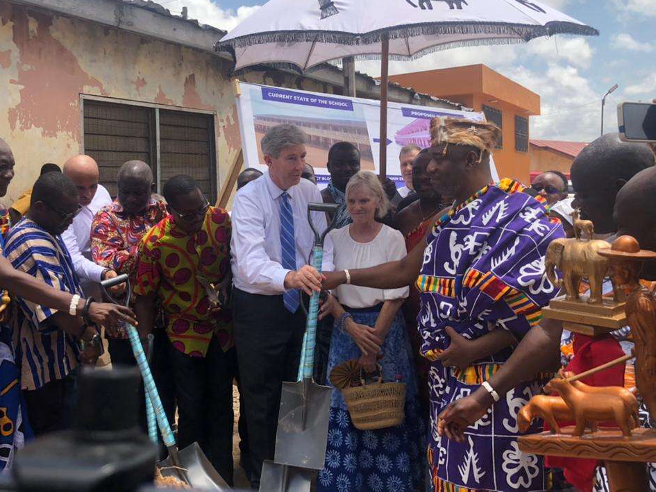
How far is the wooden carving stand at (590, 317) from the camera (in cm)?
125.1
